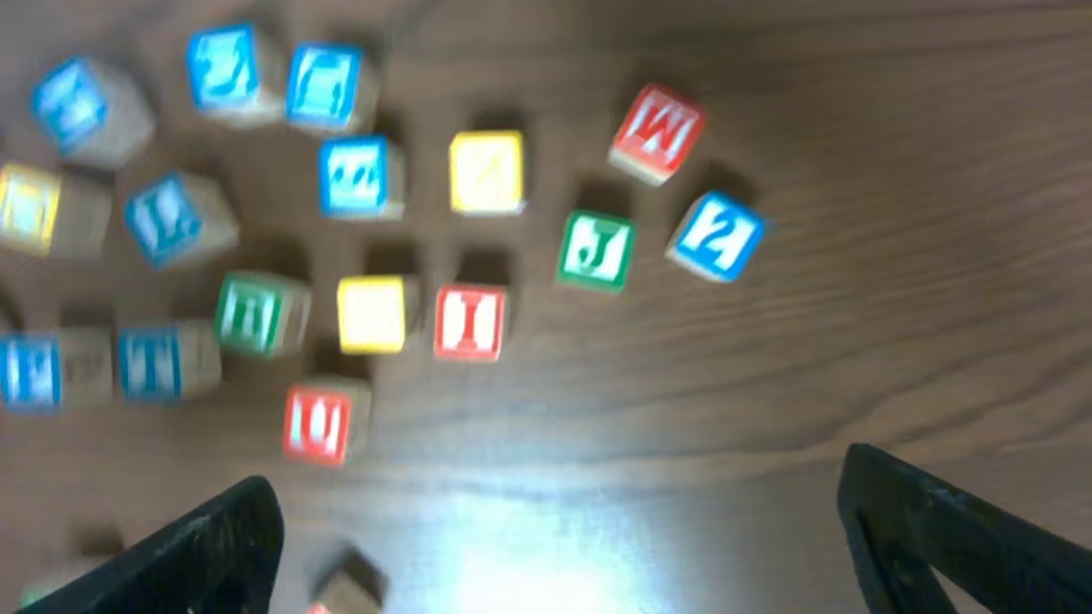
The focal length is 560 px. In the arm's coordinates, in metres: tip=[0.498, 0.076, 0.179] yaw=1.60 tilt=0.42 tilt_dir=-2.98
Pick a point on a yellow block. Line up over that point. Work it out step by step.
Yellow block: at (487, 152)
Going straight down, the gripper lands at: (564, 370)
Gap right in the image ≈ -0.033 m
Gap up in the image ≈ 0.100 m
Image right, in the arm's axes = (cos(yaw), sin(yaw)) = (cos(1.60), sin(1.60)) = (-0.029, 1.000)
Image up, in the arm's axes = (-sin(yaw), cos(yaw)) = (-1.000, -0.029)
Move = gap right · image right + gap up · image up = -0.033 · (-0.029, 1.000) + 0.100 · (-1.000, -0.029) = (-0.099, -0.036) m
Goal = tip + move = (0.498, 0.076) + (-0.099, -0.036) = (0.399, 0.040) m
Length of the move = √((-0.099)² + (-0.036)²) = 0.105 m
Lined up before moving (within 0.02 m)? 0.105 ≥ 0.02, so no
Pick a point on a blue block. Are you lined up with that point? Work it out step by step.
Blue block: at (70, 104)
Going straight down, the gripper lands at: (564, 370)
Gap right in the image ≈ -0.228 m
Gap up in the image ≈ 0.126 m
Image right, in the arm's axes = (cos(yaw), sin(yaw)) = (cos(1.60), sin(1.60)) = (-0.029, 1.000)
Image up, in the arm's axes = (-sin(yaw), cos(yaw)) = (-1.000, -0.029)
Move = gap right · image right + gap up · image up = -0.228 · (-0.029, 1.000) + 0.126 · (-1.000, -0.029) = (-0.119, -0.232) m
Goal = tip + move = (0.498, 0.076) + (-0.119, -0.232) = (0.379, -0.156) m
Length of the move = √((-0.119)² + (-0.232)²) = 0.261 m
Lined up (within 0.02 m)? 0.261 ≥ 0.02, so no
